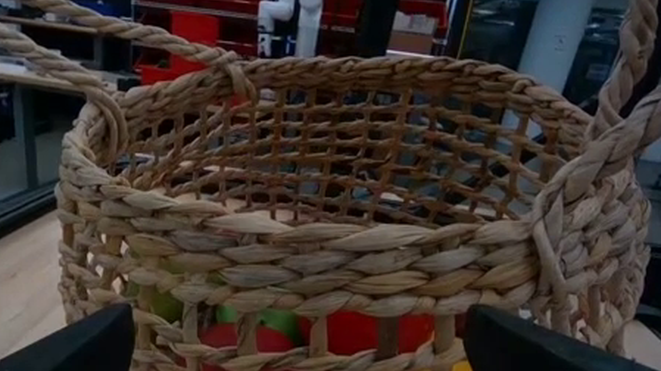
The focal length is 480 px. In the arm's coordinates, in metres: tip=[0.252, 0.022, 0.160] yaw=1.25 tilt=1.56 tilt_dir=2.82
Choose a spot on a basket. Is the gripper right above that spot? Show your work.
Basket: at (359, 198)
Where the gripper would land: below the image
Gap right in the image: about 0.075 m
Gap up in the image: about 0.297 m
Image right, in the arm's axes = (cos(yaw), sin(yaw)) = (cos(1.25), sin(1.25)) = (0.315, 0.949)
Image up, in the arm's axes = (-sin(yaw), cos(yaw)) = (-0.949, 0.315)
Move = gap right * image right + gap up * image up = 0.075 * (0.315, 0.949) + 0.297 * (-0.949, 0.315) = (-0.258, 0.165) m
New position = tip + move = (0.252, 0.022) + (-0.258, 0.165) = (-0.006, 0.187) m
Distance to move = sqrt((-0.258)^2 + 0.165^2) = 0.306 m
Lined up (within 0.02 m)? 0.306 >= 0.02, so no
